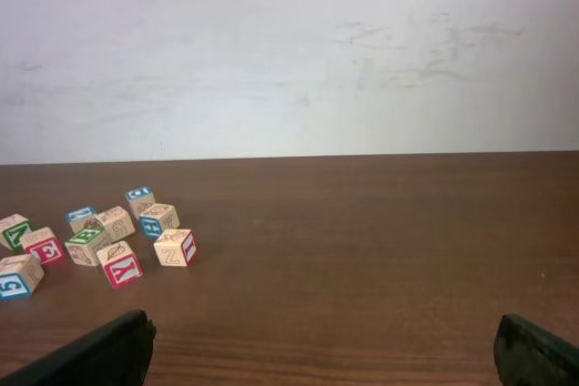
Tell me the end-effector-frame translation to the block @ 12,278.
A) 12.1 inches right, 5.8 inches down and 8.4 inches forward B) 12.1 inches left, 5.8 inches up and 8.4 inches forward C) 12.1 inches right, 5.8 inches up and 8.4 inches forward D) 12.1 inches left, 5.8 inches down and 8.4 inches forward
D
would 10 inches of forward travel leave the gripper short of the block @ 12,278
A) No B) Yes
A
